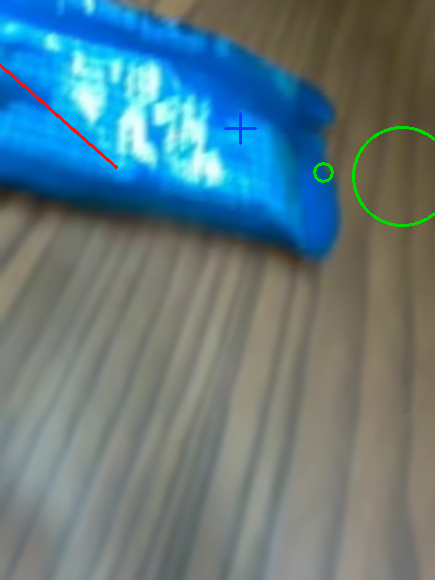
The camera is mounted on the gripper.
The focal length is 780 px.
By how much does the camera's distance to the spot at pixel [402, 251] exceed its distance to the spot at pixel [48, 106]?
Around 3.9 centimetres
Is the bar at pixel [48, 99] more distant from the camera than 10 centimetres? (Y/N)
Y
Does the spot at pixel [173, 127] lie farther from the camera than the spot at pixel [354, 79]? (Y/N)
N
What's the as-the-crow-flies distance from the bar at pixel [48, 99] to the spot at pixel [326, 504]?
Around 11.6 centimetres
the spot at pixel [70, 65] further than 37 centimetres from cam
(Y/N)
N
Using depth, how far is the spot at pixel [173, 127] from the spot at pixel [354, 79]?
Around 7.8 centimetres
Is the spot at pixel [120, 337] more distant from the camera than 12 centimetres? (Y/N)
Y
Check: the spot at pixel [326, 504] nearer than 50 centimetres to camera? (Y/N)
Y
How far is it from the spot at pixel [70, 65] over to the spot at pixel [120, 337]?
Around 6.8 centimetres
